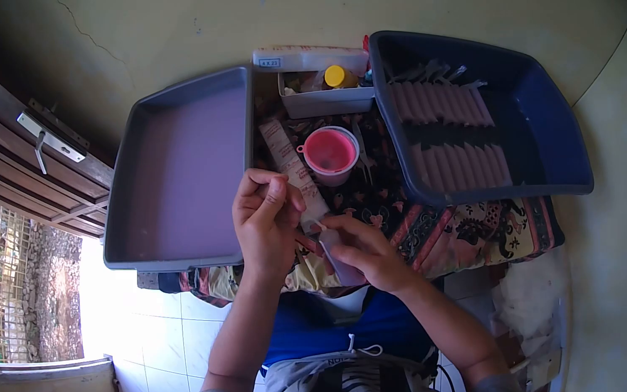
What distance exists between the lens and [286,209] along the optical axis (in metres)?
0.271

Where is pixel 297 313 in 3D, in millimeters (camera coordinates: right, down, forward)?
(-39, 298, 606)

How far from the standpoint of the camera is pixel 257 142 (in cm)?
51.3

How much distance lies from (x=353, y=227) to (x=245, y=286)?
144mm

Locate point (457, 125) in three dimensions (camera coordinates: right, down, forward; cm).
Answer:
(32.3, -16.3, 49.9)

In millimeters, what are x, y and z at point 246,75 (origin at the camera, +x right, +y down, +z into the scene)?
(-126, -234, 447)

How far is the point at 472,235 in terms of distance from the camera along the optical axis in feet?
1.386

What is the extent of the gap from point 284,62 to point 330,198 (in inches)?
11.11

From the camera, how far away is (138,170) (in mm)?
414

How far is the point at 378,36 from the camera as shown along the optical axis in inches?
16.55

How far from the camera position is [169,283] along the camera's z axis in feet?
1.428

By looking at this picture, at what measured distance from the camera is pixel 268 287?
0.918 feet

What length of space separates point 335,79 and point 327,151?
150mm

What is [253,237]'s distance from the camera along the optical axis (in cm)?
25.3

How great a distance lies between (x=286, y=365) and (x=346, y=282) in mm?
273

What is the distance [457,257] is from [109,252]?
2.080 feet

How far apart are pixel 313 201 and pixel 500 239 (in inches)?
15.28

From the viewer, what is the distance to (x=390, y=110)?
0.364 metres
